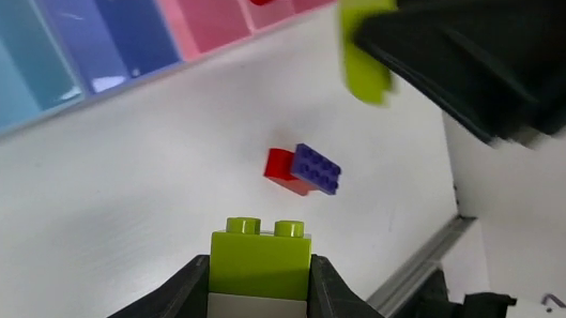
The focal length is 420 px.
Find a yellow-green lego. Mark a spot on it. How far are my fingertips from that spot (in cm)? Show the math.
Where the fingertips would meet: pixel (251, 266), depth ≈ 14.9 cm
Yellow-green lego: pixel (258, 263), depth ≈ 13.4 cm
Ahead = object depth - fingertip depth = 13.4 - 14.9 = -1.5 cm
Right of the fingertips ≈ 0.3 cm
Down from the fingertips ≈ -0.2 cm
Straight-line distance = sqrt(ahead^2 + right^2 + down^2) = sqrt((-1.5)^2 + 0.3^2 + (-0.2)^2) = 1.5 cm
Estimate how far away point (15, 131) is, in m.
0.269
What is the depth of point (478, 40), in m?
0.163
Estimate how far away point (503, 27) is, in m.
0.160
